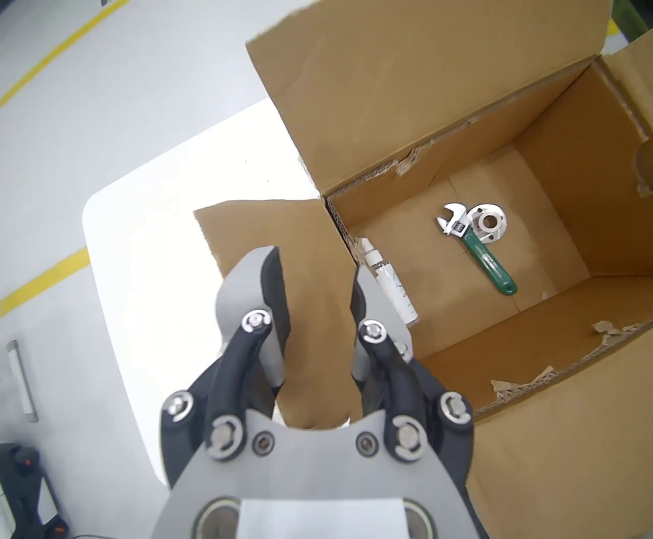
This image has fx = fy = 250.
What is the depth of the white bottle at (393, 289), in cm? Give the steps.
True size ≈ 13.6 cm
Edge pixels: (363, 238), (413, 323)
Size in pixels = sqrt((413 - 363)^2 + (323 - 238)^2) = 99 px
Distance from the camera = focal length * true size / size in pixels = 250 * 13.6 / 99 = 34.3 cm
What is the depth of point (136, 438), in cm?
108.9
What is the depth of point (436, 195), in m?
0.359
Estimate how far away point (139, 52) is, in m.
1.211
